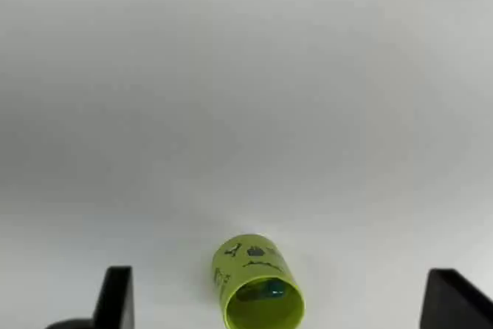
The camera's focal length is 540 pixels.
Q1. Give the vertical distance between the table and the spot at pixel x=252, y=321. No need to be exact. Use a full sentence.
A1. Relative to the table, the height of the spot at pixel x=252, y=321 is 70 mm.

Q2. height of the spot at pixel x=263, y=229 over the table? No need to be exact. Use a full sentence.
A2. Relative to the table, the height of the spot at pixel x=263, y=229 is 0 mm.

